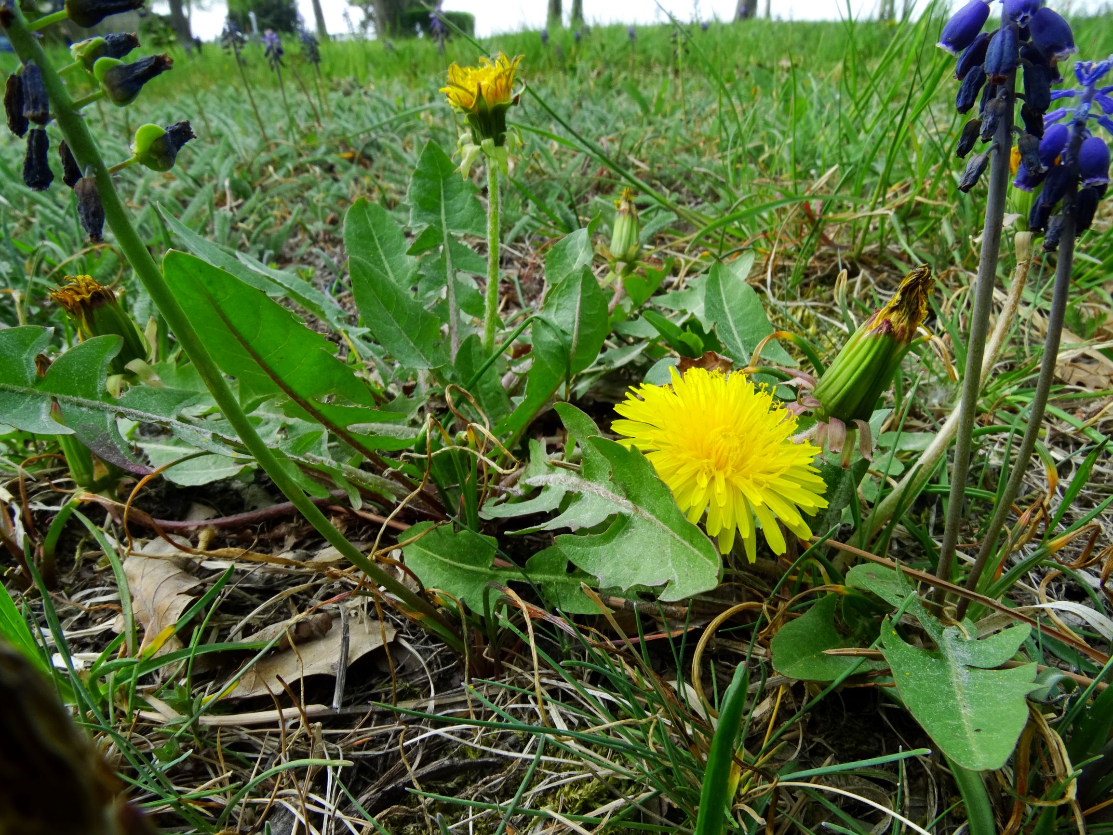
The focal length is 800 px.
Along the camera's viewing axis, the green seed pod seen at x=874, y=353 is 13.6cm out.
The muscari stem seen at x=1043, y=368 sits 11.9cm from the camera.
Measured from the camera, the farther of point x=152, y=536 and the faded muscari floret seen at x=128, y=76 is point x=152, y=536.
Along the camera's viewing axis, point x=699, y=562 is 12.5cm out.
